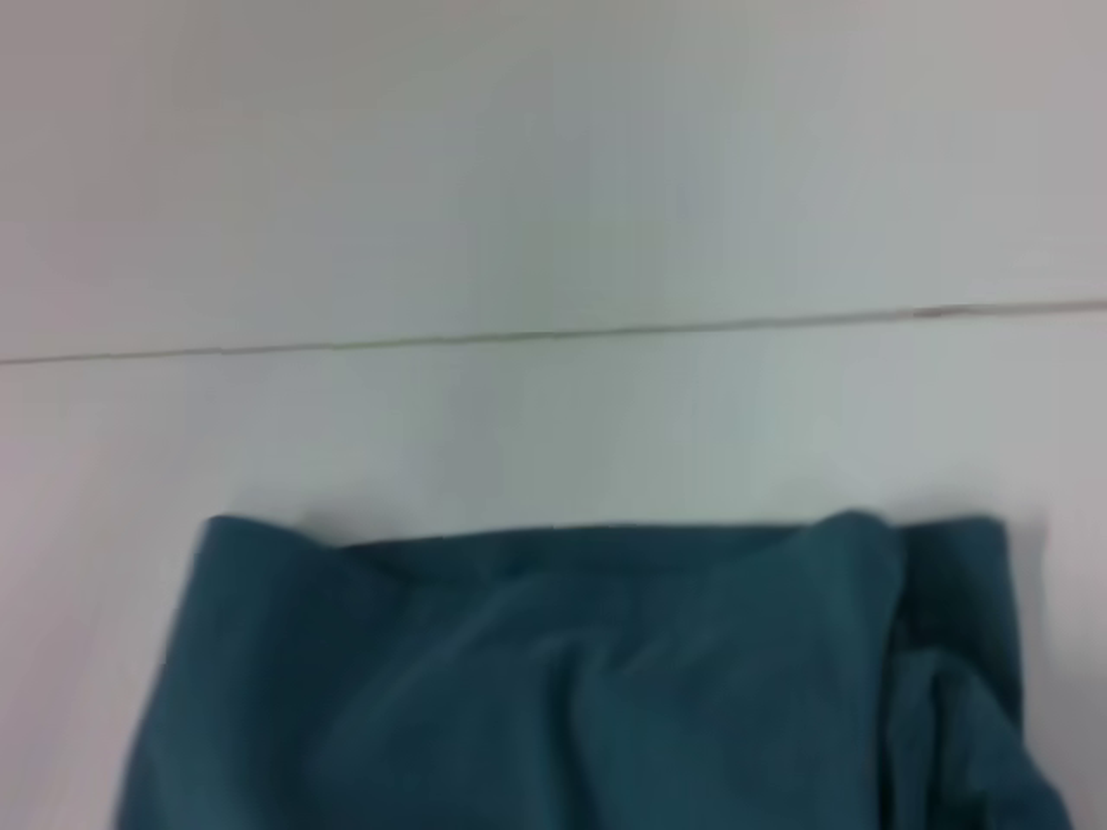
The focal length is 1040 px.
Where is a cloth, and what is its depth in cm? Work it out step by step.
Location: (613, 678)
Edge pixels: (163, 671), (1019, 671)
Apparent size = 1019 - 163 = 856 px
Real size ≈ 26.8 cm
Distance from the camera = focal length × real size / apparent size = 1040 × 26.8 / 856 = 32.6 cm
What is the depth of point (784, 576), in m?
0.300
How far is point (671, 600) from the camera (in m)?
0.315
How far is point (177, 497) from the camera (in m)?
0.435
